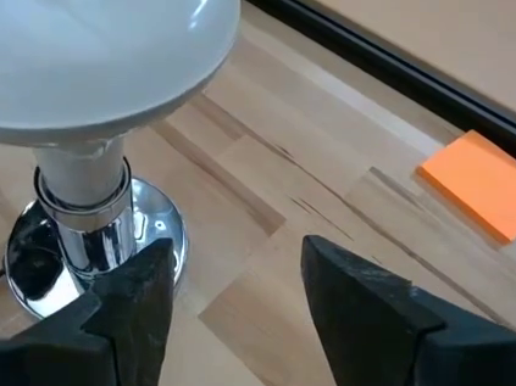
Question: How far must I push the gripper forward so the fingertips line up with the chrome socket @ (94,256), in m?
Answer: 0.07 m in the pointing direction.

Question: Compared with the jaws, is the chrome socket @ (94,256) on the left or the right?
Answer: Left, no doubt.

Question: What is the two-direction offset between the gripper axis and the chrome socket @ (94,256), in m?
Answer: You'd move 0.06 m to the left and 0.04 m down.

